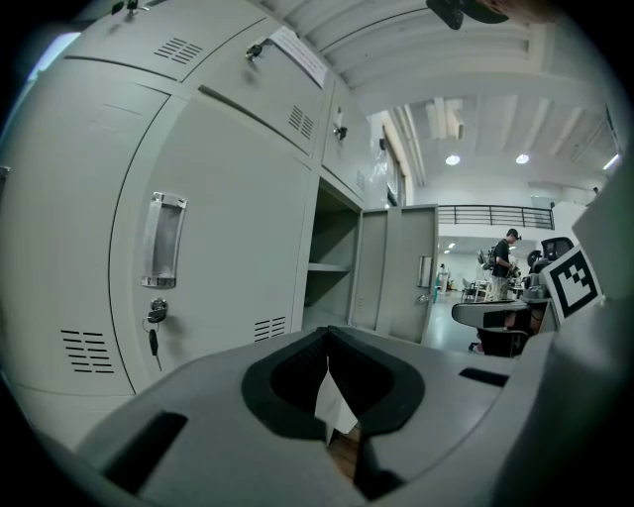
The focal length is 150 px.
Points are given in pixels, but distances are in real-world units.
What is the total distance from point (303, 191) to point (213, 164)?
0.17 meters

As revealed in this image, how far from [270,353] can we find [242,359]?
1.6 cm

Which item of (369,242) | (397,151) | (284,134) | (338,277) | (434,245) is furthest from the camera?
(397,151)

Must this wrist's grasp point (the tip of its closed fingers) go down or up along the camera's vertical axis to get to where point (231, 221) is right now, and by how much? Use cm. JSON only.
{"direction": "up", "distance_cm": 10.0}

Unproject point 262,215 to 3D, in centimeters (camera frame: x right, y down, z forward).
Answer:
(-9.4, -6.2, 22.9)

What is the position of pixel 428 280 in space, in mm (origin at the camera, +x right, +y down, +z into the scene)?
(309, 77, 370)

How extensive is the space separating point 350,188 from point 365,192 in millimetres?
120

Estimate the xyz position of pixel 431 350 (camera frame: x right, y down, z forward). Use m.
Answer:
(0.061, 0.053, 0.063)

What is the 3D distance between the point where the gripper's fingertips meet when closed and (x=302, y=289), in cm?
20.9

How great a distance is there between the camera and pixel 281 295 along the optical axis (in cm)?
27.0

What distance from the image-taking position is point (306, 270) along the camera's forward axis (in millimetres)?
319

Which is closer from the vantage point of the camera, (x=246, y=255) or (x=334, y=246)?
(x=246, y=255)

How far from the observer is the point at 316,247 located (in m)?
0.69

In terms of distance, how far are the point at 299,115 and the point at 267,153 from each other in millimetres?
151

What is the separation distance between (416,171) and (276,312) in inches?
264.08

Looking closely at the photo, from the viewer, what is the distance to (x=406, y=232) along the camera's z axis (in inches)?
16.61

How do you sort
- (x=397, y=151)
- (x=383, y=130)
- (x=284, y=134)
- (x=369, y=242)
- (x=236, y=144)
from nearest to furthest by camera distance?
(x=236, y=144), (x=284, y=134), (x=369, y=242), (x=383, y=130), (x=397, y=151)

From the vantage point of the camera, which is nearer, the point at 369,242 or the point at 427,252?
the point at 427,252

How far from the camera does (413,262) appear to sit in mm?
403

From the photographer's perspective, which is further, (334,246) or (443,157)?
(443,157)

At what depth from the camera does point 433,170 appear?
468.7 centimetres

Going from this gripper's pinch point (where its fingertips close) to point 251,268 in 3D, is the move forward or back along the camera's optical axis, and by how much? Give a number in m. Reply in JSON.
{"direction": "forward", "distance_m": 0.111}

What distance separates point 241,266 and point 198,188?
0.12 metres

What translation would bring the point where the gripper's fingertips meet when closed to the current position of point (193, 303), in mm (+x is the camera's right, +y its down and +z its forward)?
(-171, 11, 45)

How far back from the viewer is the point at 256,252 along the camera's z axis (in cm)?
22.5

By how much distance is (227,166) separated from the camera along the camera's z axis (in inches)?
6.93

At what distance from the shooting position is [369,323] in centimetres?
46.7
